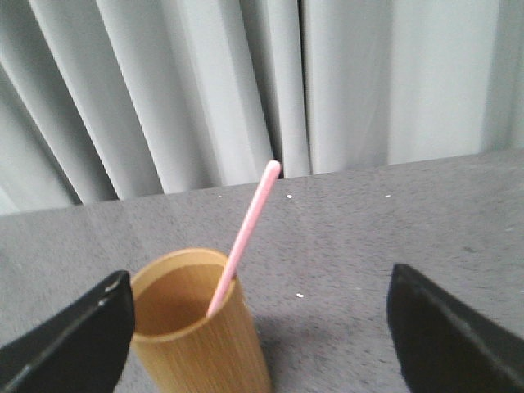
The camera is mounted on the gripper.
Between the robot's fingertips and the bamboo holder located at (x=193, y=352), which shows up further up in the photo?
The robot's fingertips

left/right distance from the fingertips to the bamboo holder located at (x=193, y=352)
Left 0.043 m

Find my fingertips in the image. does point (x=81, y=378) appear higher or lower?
Lower

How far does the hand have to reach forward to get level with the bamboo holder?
0.096 m

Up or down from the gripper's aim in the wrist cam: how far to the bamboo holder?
Down 0.109 m

